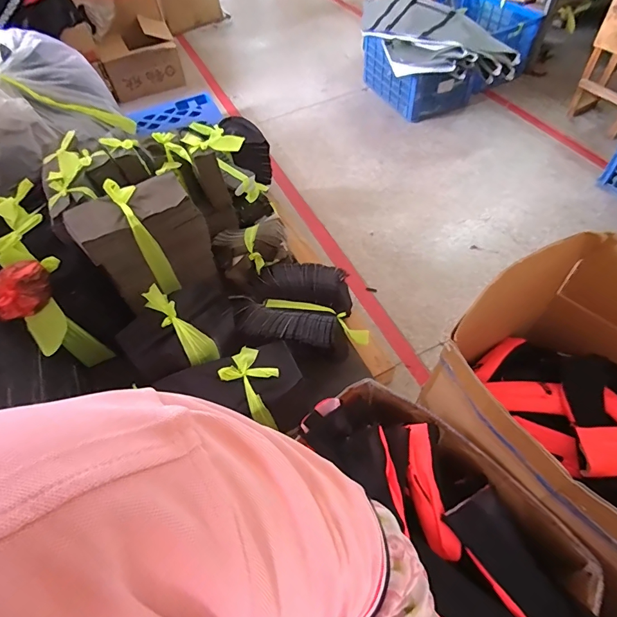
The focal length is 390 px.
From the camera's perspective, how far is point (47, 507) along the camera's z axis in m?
0.106

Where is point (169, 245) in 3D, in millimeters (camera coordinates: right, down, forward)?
(-435, -196, 1223)

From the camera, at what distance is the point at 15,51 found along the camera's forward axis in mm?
1748

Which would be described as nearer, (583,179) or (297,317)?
(297,317)

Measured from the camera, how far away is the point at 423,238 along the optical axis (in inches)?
72.94

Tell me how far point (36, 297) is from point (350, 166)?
1723 millimetres

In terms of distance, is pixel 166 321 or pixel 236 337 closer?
pixel 166 321

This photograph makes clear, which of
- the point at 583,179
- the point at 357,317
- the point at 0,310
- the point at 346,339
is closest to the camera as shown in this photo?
the point at 0,310

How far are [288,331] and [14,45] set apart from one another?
189.2 cm

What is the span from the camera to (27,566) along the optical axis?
0.099 m

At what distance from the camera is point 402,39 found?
2319 millimetres

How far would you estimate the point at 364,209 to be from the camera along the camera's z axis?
1.979 metres

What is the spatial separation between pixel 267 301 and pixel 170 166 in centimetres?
56.6

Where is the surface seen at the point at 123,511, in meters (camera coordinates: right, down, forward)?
(-0.054, 0.059, 0.114)

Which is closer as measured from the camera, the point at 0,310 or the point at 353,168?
the point at 0,310

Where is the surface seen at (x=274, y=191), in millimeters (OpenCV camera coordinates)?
(-166, -566, 1893)

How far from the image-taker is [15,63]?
173.6 centimetres

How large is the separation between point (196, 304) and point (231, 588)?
1.101 m

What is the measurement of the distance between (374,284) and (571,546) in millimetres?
1162

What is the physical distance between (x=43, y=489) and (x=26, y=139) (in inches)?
78.30

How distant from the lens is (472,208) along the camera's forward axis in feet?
6.540

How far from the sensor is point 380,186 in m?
2.109

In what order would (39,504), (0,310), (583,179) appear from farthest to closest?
(583,179), (0,310), (39,504)
